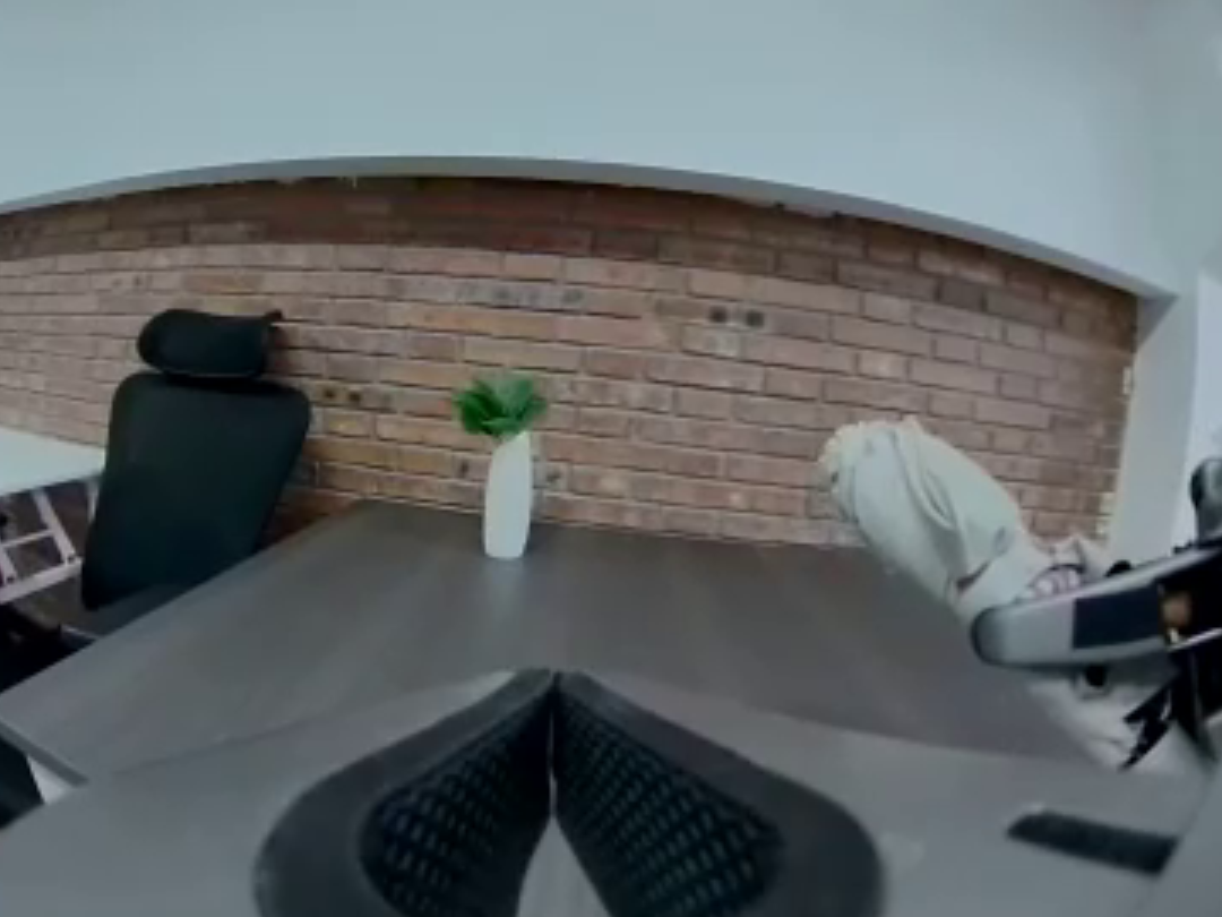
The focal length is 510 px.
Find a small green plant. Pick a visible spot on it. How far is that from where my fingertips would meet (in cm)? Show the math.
Where the fingertips would meet: at (582, 658), depth ≈ 11.0 cm
Small green plant: at (490, 405), depth ≈ 76.3 cm
Ahead = object depth - fingertip depth = 76.3 - 11.0 = 65.3 cm
Right of the fingertips ≈ -9.3 cm
Down from the fingertips ≈ -7.8 cm
Distance = sqrt(ahead^2 + right^2 + down^2) = sqrt(65.3^2 + (-9.3)^2 + (-7.8)^2) = 66.4 cm
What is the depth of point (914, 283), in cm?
91.9
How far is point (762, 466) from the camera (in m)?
0.98
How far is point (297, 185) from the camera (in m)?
1.02
